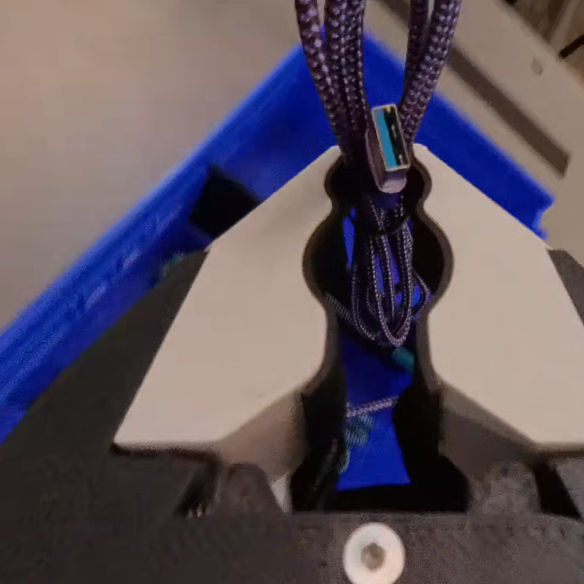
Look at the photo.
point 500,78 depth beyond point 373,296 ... 0.400 m
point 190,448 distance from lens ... 0.070 m
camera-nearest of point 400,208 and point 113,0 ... Point 400,208
